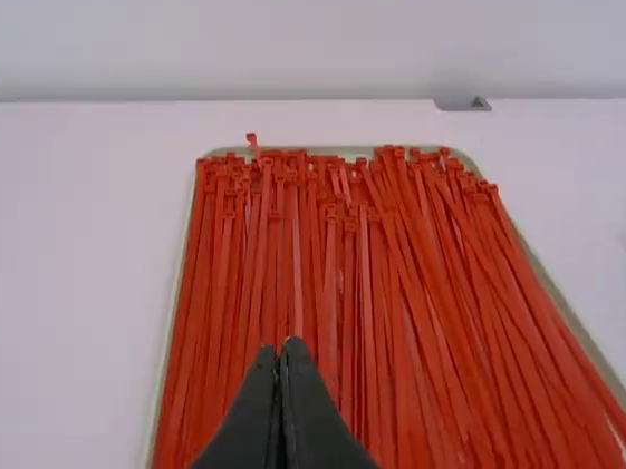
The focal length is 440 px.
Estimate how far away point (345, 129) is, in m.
0.481
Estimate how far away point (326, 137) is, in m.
0.467
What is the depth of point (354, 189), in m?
0.387
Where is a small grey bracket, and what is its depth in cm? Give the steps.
Location: (444, 104)
Opposite edges: (435, 103), (489, 103)
Span in the image = 489 − 435 = 54 px
Real span ≈ 6.3 cm
Distance = focal length × real span ÷ span in the image = 440 × 6.3 ÷ 54 = 51.3 cm
